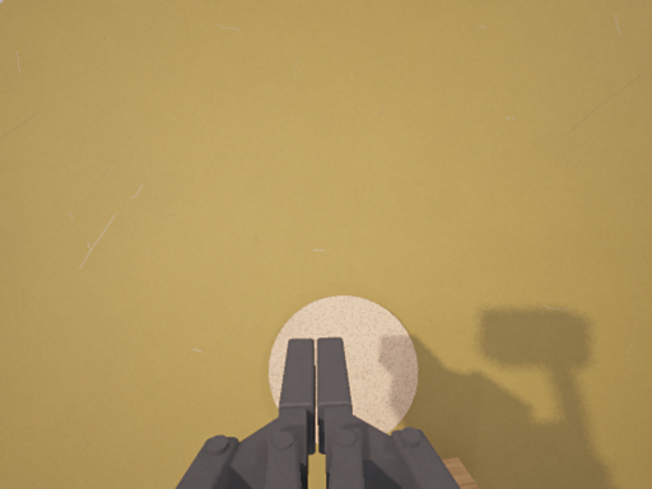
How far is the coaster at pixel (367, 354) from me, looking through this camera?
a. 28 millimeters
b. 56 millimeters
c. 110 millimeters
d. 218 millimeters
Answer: d
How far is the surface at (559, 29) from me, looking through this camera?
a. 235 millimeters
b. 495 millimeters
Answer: a
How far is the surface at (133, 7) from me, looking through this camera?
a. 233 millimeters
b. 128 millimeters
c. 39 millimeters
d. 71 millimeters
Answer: a
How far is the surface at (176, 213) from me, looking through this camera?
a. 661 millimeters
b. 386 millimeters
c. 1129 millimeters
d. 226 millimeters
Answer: d
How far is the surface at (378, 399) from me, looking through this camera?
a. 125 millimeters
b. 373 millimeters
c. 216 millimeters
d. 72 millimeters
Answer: c
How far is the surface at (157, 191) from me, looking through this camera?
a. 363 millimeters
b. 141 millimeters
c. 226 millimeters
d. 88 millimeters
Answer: c
